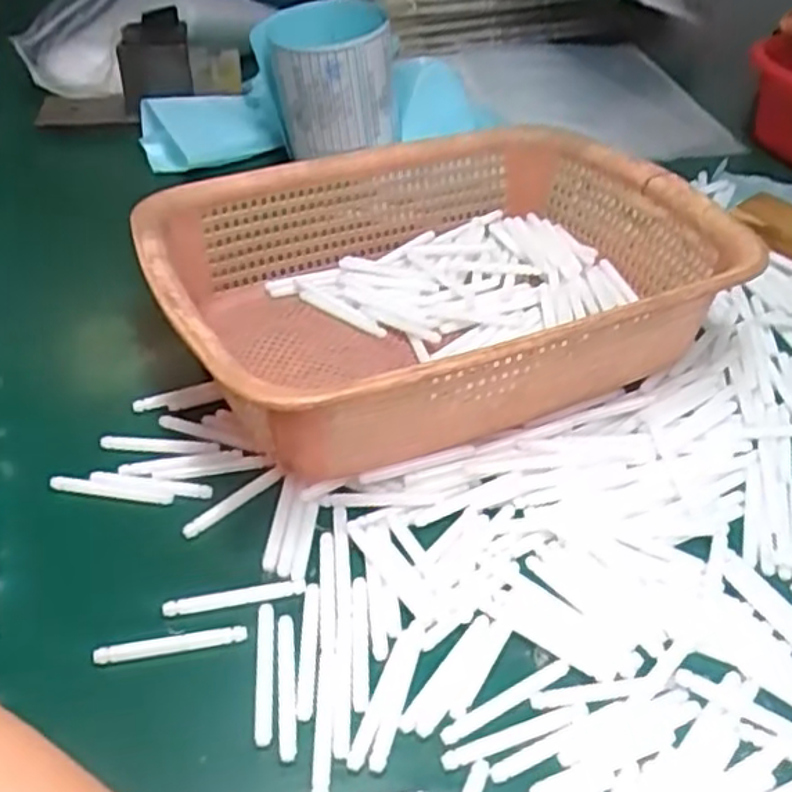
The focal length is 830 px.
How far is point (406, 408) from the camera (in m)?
0.41
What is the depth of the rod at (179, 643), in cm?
32.8
